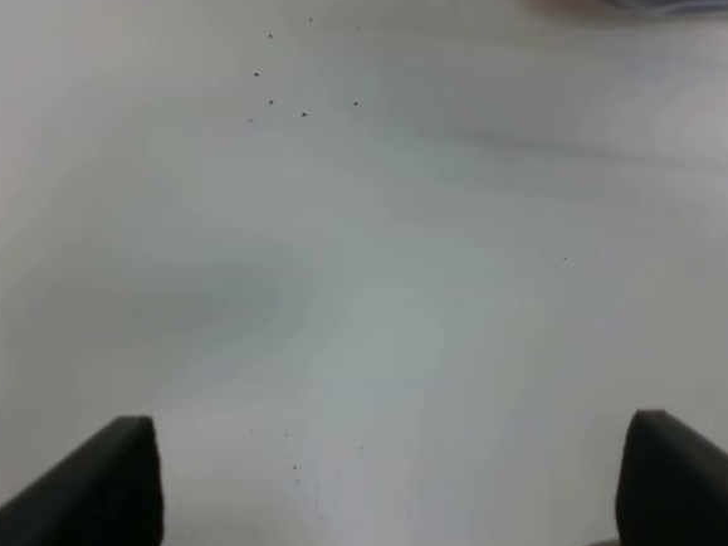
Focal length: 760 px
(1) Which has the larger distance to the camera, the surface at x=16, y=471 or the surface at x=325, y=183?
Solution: The surface at x=325, y=183
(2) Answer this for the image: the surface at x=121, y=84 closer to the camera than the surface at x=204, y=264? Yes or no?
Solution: No
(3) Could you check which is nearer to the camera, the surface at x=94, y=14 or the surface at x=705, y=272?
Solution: The surface at x=705, y=272
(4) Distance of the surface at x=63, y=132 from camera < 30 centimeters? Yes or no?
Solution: No
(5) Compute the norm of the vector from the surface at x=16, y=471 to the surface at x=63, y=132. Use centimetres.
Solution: ~23.3 centimeters
